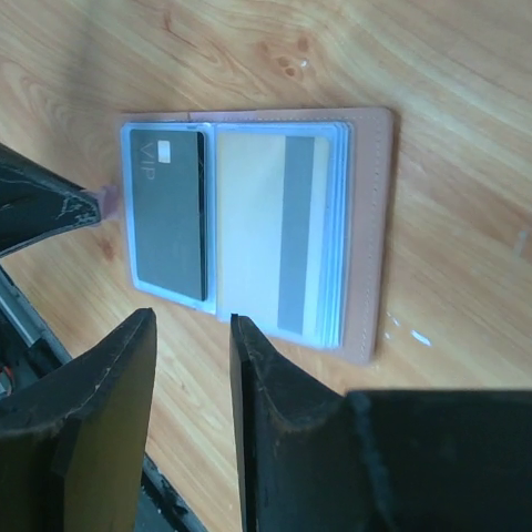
How long do you think the black credit card @ (167,152) is?
(A) 8 cm
(B) 4 cm
(A)
